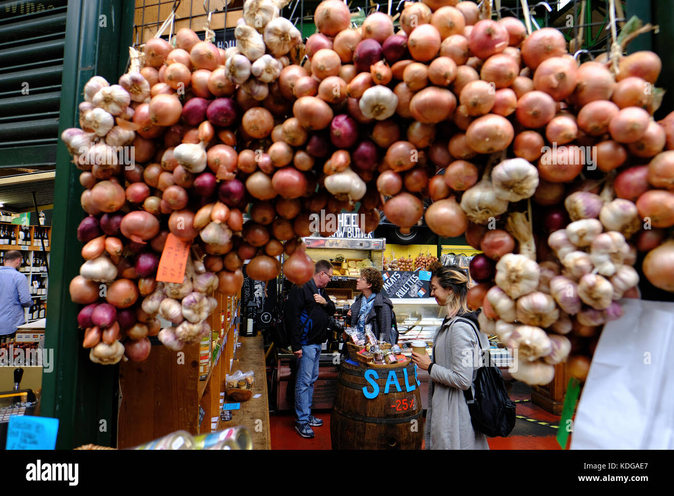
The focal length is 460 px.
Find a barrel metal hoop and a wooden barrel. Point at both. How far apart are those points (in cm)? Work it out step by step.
Barrel metal hoop: at (376, 419), depth: about 288.4 cm
Wooden barrel: at (377, 409), depth: about 290.5 cm
Difference in the image plane: about 6.1 cm
Depth difference = 290.5 - 288.4 = 2.1 cm
Distance = sqrt(difference in the image plane^2 + depth difference^2) = sqrt(6.1^2 + 2.1^2) = 6.5 cm
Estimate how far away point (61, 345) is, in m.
1.396
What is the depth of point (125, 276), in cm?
131.2
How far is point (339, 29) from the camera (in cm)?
115.6
